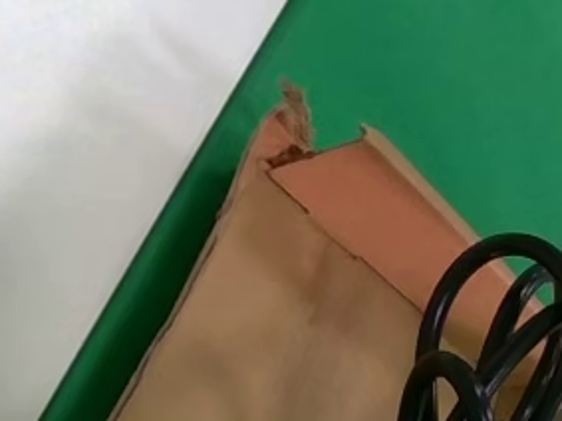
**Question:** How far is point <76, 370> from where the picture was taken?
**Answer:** 24.1 cm

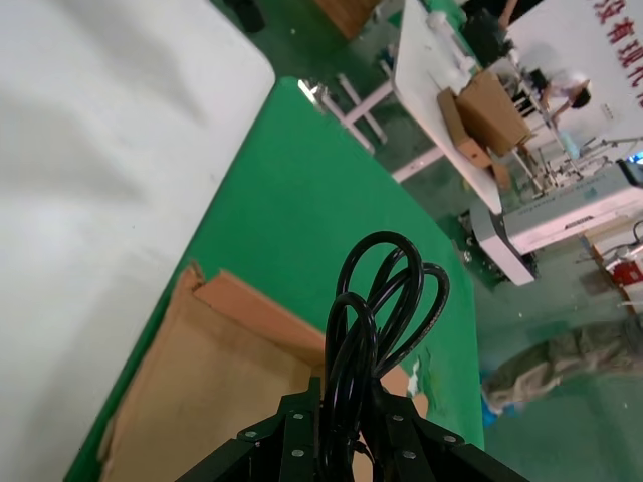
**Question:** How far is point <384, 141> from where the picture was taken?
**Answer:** 273.4 cm

